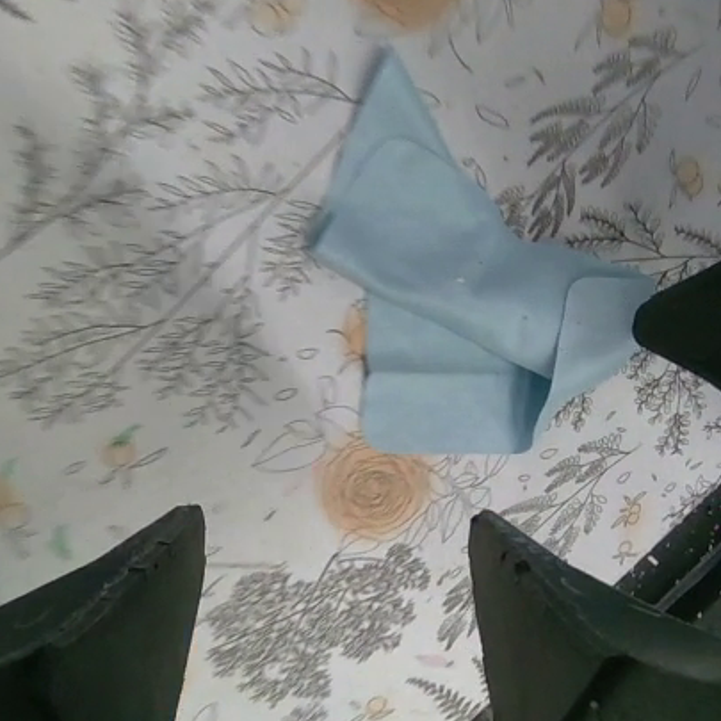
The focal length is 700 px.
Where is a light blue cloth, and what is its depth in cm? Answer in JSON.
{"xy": [495, 326], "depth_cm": 23.9}
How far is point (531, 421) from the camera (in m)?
0.26
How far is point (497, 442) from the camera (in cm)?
25.9
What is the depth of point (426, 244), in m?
0.23
